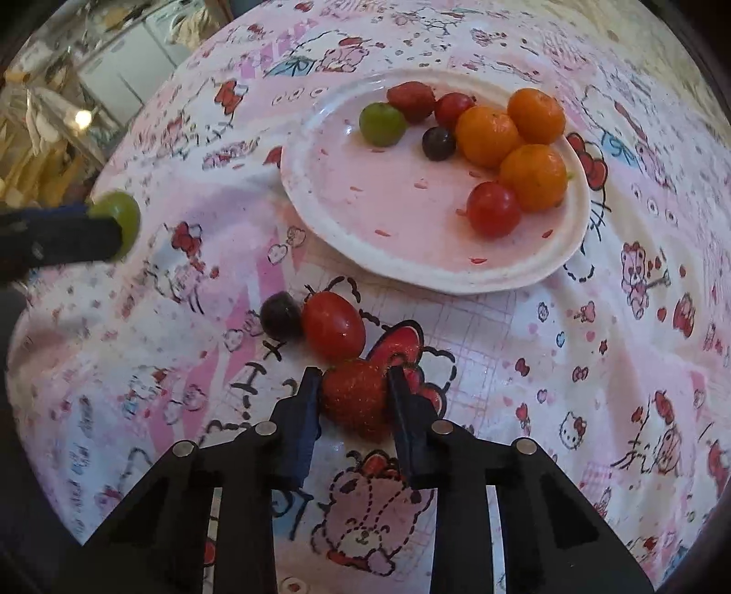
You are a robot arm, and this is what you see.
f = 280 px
Between the point at [442, 230] and the point at [405, 413], the one closer to the camera is the point at [405, 413].
From the point at [312, 85] to the point at [405, 413] it is 255 mm.
Looking through the camera, the point at [206, 269] is about 158 mm away.
From the viewpoint of this photo, the point at [412, 112] is 163 mm away.
distance from the point at [487, 421] to the point at [446, 460] is roughly 59 mm
